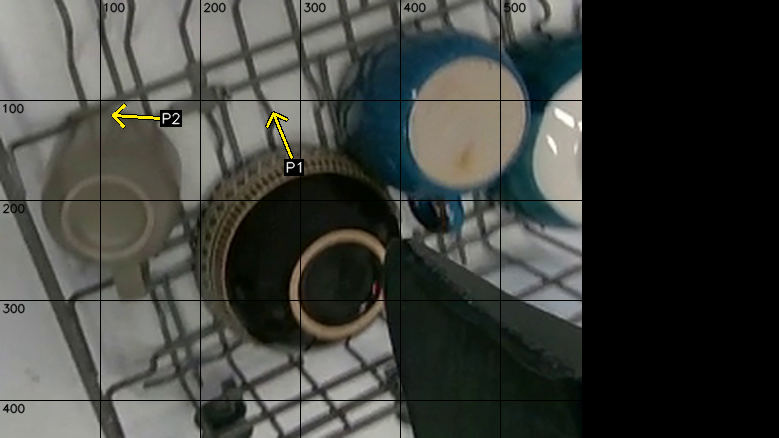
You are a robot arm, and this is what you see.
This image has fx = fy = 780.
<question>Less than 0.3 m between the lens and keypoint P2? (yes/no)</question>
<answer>no</answer>
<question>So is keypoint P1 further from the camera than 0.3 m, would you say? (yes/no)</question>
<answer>yes</answer>
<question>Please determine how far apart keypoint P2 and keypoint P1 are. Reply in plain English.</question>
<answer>That's roughly 0.085 m.</answer>
